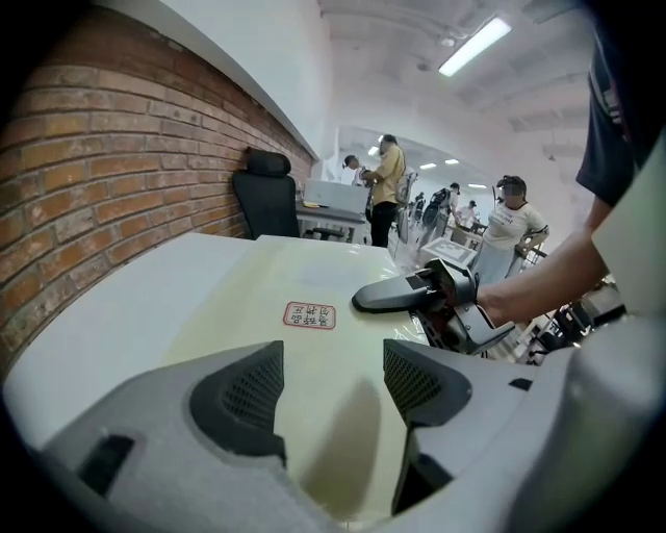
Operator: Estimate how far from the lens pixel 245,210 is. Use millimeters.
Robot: 755 mm
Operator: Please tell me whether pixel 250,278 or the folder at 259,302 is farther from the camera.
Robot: pixel 250,278
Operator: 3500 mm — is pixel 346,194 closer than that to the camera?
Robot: yes
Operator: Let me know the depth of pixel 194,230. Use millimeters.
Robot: 529 mm
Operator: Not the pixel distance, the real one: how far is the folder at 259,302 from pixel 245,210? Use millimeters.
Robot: 831 mm
